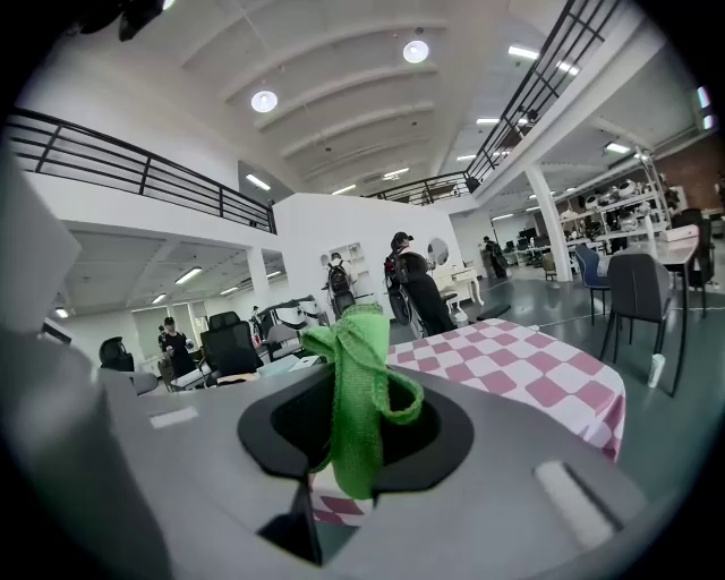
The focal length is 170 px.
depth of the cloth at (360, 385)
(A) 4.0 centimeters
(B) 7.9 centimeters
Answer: (B) 7.9 centimeters
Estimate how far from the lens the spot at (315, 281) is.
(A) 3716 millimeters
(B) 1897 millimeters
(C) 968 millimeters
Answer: (A) 3716 millimeters
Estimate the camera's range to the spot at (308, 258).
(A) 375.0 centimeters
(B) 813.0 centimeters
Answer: (A) 375.0 centimeters
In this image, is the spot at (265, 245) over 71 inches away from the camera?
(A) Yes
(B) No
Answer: (A) Yes
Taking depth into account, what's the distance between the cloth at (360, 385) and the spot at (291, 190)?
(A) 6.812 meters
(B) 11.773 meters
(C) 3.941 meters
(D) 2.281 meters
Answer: (A) 6.812 meters
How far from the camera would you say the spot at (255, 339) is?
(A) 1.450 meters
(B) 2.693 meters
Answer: (B) 2.693 meters
